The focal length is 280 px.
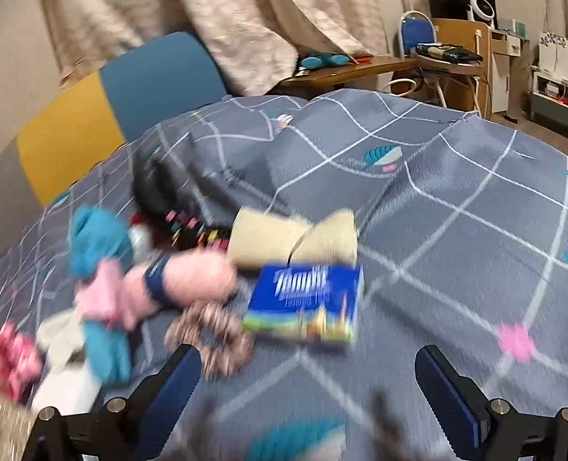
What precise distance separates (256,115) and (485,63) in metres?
1.74

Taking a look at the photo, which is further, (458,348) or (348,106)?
(348,106)

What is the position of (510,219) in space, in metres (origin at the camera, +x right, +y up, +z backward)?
(0.219, 0.019, -0.209)

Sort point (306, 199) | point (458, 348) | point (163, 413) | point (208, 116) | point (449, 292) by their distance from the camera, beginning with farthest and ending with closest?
point (208, 116) → point (306, 199) → point (449, 292) → point (458, 348) → point (163, 413)

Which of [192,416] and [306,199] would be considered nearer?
[192,416]

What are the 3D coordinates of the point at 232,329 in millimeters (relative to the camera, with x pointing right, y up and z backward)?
(-37, -67, -183)

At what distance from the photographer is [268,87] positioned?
2.974 feet

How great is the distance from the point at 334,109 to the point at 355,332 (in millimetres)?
352

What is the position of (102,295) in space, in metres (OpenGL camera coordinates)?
(-0.137, -0.043, -0.173)

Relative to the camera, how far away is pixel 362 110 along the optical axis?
42.3 cm

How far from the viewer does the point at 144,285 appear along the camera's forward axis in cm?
21.9

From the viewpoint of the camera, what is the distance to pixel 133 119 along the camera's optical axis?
77.1cm

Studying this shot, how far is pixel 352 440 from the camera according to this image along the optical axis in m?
0.12

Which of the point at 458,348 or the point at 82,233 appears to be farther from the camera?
the point at 82,233

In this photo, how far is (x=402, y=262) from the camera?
20.7cm

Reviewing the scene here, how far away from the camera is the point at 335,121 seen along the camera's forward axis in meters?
0.40

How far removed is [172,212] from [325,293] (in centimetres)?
18.4

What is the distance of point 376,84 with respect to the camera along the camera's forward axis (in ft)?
3.15

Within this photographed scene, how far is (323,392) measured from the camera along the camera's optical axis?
5.75 inches

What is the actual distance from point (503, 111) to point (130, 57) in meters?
2.33

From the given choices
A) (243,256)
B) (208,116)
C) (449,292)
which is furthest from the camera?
(208,116)

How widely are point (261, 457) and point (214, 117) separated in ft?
1.86

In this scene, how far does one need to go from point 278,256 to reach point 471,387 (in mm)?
164
